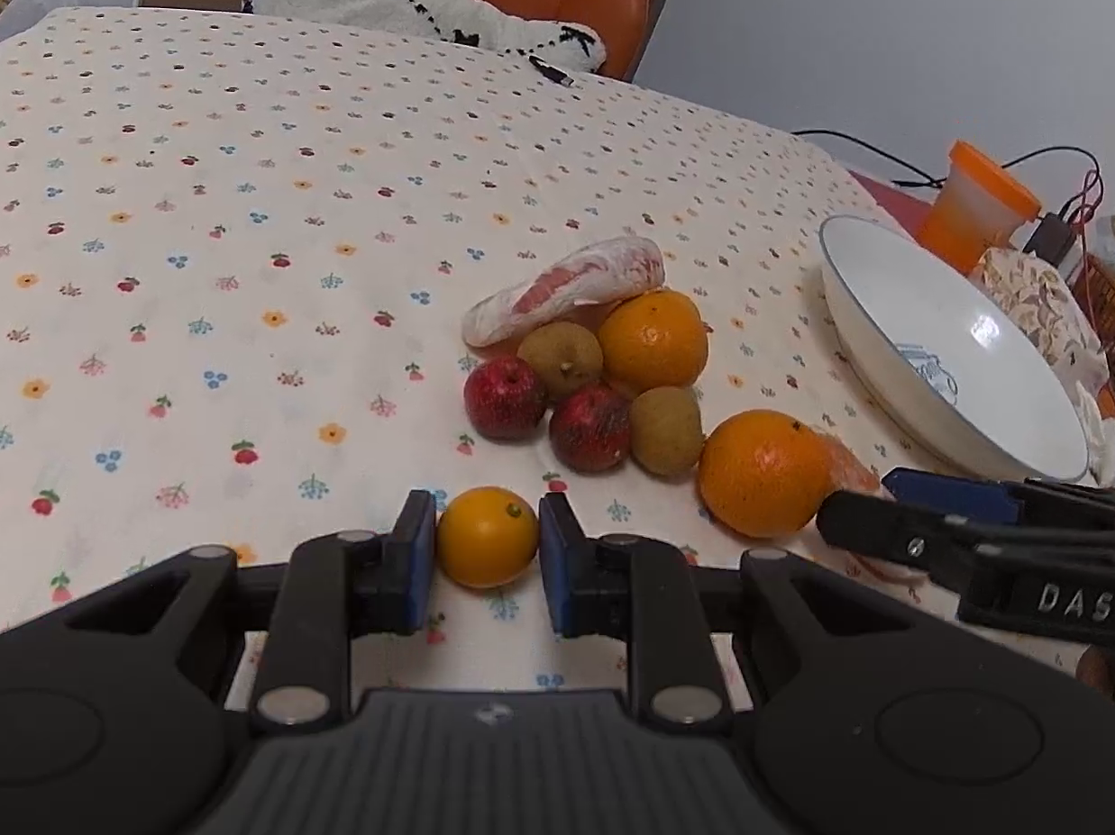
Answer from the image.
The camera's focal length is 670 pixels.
Give your best guess for how wide the small red fruit at (505, 396) is. (in mm) Digits only.
Answer: 24
Need depth of the larger orange fruit at (765, 474) from the camera. (in mm) Digits only.
Answer: 188
Guess how far the small red fruit at (505, 396) is from the lens. (in mm) Digits only.
Answer: 193
Give the 3D distance separating the small round orange fruit at (489, 527) and the small red fruit at (505, 396). (in mm) Digits only.
Answer: 54
